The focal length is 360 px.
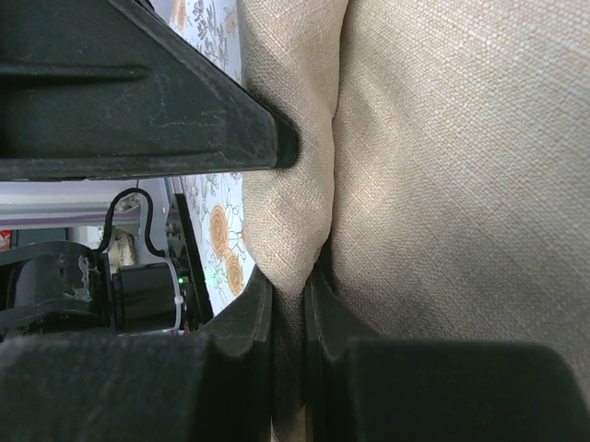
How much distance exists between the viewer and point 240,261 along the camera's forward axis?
23.8 centimetres

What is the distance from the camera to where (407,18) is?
0.358ft

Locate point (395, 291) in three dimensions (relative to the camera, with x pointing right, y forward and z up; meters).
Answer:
(0.033, 0.121, -0.022)

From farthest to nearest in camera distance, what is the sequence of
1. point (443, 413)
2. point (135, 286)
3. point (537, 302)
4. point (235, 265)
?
1. point (135, 286)
2. point (235, 265)
3. point (537, 302)
4. point (443, 413)

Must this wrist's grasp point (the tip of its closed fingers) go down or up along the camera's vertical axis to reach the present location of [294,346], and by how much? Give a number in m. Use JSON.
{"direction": "down", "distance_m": 0.021}

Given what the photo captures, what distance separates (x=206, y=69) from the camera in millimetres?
87

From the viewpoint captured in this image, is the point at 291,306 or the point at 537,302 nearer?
the point at 537,302

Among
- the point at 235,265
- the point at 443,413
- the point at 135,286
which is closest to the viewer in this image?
the point at 443,413

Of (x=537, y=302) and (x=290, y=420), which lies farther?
(x=290, y=420)

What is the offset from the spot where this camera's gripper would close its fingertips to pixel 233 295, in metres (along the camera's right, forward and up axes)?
(-0.041, 0.101, -0.029)

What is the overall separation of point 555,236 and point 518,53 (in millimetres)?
43

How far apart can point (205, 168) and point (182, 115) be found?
1.4cm

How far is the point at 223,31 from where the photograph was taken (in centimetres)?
24.6

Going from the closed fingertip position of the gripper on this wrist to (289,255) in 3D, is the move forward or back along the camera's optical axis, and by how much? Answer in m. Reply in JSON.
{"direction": "back", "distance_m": 0.029}

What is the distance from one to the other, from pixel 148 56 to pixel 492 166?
0.089 meters

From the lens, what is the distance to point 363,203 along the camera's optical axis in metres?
0.132

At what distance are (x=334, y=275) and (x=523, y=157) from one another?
8.1 cm

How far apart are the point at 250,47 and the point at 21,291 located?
0.824ft

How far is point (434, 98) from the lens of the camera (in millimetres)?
104

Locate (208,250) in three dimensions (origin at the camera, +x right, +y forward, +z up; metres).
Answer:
(-0.071, 0.296, -0.021)

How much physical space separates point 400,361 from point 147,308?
311 millimetres

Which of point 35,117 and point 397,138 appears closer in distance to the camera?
point 35,117

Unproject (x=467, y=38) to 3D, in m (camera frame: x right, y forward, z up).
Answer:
(0.045, 0.094, 0.049)

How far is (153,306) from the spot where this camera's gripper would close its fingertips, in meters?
0.206

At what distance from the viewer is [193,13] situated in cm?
30.6

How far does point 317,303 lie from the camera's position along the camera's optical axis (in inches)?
3.93

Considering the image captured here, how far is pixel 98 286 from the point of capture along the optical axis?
0.289 metres
